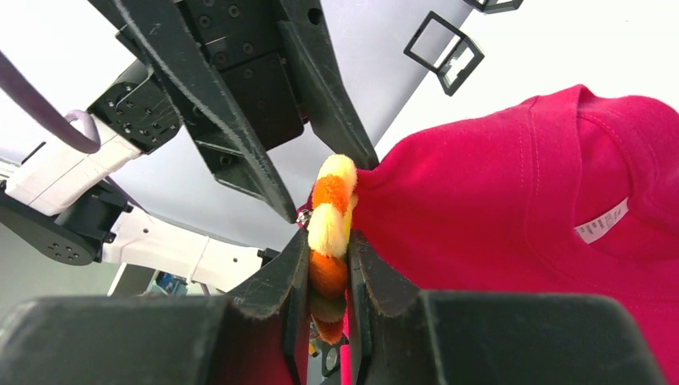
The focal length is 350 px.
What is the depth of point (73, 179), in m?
0.35
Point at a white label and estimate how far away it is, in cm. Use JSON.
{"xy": [592, 230], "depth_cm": 17.9}
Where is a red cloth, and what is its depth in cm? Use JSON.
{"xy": [480, 194], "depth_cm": 16.4}
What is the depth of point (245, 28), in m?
0.17
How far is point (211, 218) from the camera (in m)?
0.83
